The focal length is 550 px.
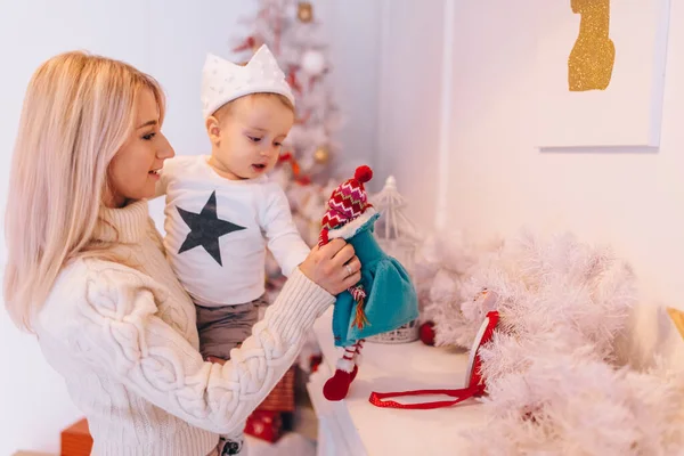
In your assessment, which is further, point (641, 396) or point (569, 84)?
point (569, 84)

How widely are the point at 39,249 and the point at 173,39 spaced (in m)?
1.60

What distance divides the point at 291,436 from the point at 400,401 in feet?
4.03

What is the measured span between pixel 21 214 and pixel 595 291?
1.08 metres

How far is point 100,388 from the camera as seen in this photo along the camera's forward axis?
1044 mm

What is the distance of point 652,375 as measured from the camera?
82 centimetres

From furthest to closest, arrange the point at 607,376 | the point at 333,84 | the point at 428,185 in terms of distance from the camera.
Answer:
the point at 333,84, the point at 428,185, the point at 607,376

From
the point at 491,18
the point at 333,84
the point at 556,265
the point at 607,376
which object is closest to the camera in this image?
the point at 607,376

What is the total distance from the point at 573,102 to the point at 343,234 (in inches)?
22.4

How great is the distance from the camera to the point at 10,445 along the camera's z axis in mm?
2201

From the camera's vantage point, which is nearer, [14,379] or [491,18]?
[491,18]

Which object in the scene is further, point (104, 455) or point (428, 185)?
point (428, 185)

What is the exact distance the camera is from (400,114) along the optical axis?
2383 mm

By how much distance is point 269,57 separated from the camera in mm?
1285

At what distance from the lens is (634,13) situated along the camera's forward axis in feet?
3.23

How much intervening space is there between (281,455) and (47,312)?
1.44 m

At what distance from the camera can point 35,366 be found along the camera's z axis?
86.4 inches

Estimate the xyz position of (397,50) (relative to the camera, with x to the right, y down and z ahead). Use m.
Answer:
(0.24, -0.78, 2.42)

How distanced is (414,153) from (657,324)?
1.37 metres

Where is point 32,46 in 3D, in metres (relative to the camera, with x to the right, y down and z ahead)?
(-1.18, -0.70, 2.10)

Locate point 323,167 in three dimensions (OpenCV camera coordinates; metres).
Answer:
(-0.08, -0.25, 2.27)

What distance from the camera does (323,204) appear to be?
2.13 meters

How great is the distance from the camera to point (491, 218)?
1591 millimetres
